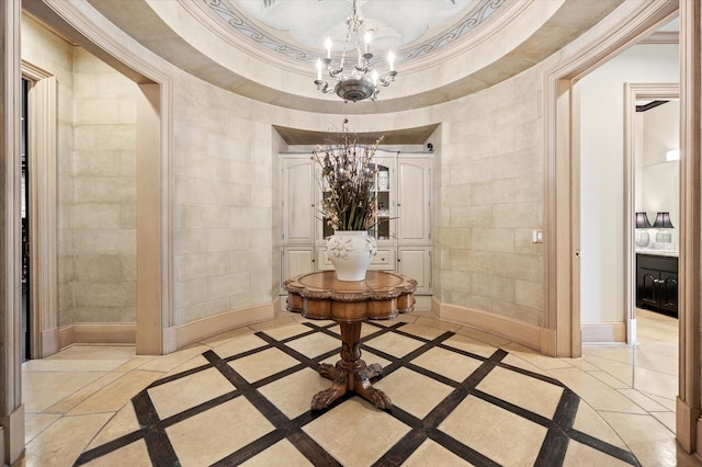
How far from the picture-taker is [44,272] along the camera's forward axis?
108 inches

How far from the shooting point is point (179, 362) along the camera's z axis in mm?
2607

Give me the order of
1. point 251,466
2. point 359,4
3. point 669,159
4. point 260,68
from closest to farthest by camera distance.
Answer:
point 251,466 → point 359,4 → point 260,68 → point 669,159

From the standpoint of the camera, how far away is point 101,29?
2.18 meters

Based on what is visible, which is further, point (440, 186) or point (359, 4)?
point (440, 186)

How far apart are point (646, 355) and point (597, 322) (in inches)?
16.9

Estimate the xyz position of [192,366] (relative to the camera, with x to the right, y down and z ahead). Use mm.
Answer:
(-1403, 1179, 2521)

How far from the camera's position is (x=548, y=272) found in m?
2.76

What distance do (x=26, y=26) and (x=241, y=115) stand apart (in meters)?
1.92

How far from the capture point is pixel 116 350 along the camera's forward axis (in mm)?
2891

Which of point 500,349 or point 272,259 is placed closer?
point 500,349

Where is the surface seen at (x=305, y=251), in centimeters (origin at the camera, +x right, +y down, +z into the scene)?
(-66, 26, 416)

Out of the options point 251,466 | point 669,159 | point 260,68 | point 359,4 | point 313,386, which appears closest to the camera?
point 251,466

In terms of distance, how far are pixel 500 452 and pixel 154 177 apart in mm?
3435

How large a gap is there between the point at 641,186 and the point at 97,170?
7947 mm

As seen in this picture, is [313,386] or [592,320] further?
[592,320]

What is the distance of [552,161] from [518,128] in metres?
0.55

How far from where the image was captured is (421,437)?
5.40 feet

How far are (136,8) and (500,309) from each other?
171 inches

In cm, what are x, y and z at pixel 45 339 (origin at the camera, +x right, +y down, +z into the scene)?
(-292, 101, 272)

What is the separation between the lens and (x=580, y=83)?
3.02 meters

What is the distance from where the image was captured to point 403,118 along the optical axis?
4.05 m

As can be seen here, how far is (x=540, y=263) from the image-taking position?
2.86m
